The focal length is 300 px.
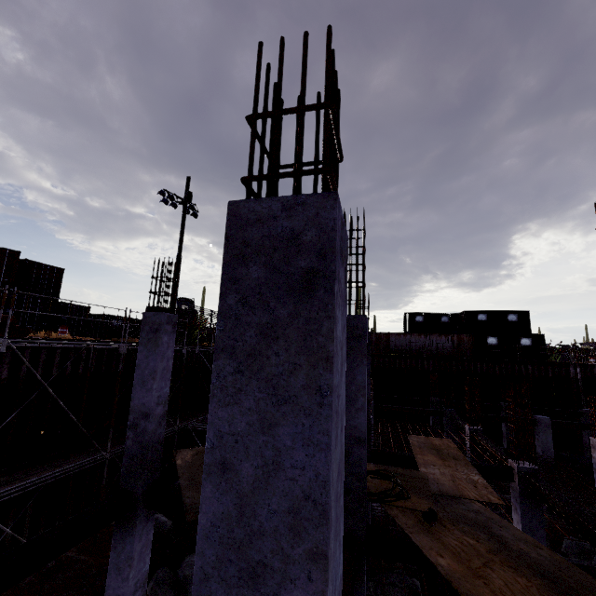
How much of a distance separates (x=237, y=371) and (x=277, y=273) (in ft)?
1.70

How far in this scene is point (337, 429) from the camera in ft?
4.90

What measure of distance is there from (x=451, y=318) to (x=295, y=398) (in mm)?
38446

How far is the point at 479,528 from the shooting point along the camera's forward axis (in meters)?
5.95

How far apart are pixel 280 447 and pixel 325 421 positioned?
0.78 ft

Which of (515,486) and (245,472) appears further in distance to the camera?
(515,486)

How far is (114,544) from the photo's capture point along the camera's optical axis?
6738 millimetres

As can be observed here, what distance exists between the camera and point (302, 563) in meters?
1.23

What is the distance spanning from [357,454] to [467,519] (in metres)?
2.91

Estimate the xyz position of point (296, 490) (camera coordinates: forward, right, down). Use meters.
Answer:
(1.29, -0.01, 0.83)

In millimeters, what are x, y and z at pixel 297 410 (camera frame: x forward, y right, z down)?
(1351, -2, 509)

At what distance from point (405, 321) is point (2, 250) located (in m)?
36.3

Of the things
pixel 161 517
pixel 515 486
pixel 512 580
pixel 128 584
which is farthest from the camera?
pixel 161 517

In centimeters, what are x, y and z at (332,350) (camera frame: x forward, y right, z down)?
(136, 16, 24)

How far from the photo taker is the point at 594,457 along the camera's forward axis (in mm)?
12984

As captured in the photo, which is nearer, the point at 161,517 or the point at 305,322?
the point at 305,322

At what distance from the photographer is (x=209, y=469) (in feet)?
4.60

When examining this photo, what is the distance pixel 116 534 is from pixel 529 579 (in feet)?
26.4

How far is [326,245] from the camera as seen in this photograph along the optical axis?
1.46 metres

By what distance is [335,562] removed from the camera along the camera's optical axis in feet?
4.68

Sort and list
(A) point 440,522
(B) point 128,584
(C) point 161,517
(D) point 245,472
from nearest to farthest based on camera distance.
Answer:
(D) point 245,472
(A) point 440,522
(B) point 128,584
(C) point 161,517

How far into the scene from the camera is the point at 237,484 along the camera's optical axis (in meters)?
1.36

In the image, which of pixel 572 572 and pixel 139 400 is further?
pixel 139 400
